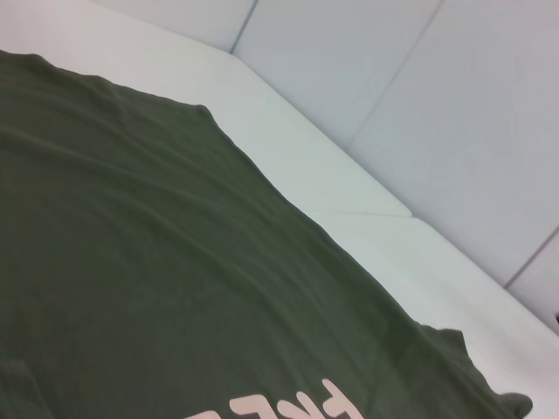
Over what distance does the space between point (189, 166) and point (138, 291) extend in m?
0.238

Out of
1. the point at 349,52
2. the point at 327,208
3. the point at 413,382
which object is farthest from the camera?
the point at 349,52

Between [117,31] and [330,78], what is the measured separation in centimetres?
40.9

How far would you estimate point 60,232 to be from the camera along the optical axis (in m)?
0.378

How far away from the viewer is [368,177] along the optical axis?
95.3cm

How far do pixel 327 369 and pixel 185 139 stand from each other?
345mm

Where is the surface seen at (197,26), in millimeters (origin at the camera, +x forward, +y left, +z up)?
(1098, 155, 383)

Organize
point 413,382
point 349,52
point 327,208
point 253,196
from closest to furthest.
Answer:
point 413,382 → point 253,196 → point 327,208 → point 349,52

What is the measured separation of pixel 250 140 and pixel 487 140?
0.379 m

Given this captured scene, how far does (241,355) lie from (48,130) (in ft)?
0.911

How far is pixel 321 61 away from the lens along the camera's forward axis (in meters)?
1.062

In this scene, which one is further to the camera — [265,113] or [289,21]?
[289,21]

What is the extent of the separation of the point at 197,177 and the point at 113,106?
0.129 meters

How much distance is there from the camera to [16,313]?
29.8 cm

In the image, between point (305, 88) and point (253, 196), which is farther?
point (305, 88)

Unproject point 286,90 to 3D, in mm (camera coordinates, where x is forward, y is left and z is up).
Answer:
(1125, -26, 260)

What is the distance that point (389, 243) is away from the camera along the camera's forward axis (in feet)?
2.358

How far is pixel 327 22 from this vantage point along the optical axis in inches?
41.28

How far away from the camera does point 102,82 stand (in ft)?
2.074

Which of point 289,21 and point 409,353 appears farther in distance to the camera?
point 289,21

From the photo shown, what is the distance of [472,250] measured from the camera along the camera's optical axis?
0.859 m

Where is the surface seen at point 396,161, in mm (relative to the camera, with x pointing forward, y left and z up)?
(954, -221, 92)

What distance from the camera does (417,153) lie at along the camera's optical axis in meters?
0.927
